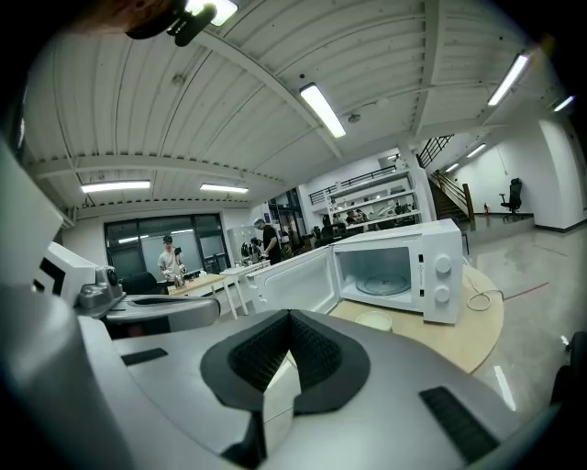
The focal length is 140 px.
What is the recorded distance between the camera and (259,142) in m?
2.200

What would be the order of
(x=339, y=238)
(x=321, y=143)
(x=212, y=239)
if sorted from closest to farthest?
(x=339, y=238), (x=321, y=143), (x=212, y=239)

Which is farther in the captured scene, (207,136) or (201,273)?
(201,273)

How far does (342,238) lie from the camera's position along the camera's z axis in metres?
1.484

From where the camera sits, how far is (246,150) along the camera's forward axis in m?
2.306

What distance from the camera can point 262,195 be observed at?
4.704m

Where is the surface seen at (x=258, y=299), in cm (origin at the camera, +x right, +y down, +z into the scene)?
(-8.7, 15.5, 34.6)

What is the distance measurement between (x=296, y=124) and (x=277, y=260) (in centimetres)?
246.6

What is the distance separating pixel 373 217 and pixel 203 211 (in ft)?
16.422

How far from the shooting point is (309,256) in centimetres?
48.1

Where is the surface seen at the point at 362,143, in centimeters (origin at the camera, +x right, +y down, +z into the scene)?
(173.0, -234.9, 274.9)

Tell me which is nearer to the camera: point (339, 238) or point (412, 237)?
point (412, 237)

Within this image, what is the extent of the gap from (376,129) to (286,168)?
232.9 cm

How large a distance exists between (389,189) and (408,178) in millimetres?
537

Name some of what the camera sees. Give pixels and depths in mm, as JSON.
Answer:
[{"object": "bowl", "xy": [374, 319], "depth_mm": 336}]

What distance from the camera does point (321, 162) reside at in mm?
3492

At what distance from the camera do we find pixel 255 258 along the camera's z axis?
254.9 centimetres

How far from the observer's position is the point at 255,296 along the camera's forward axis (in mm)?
348
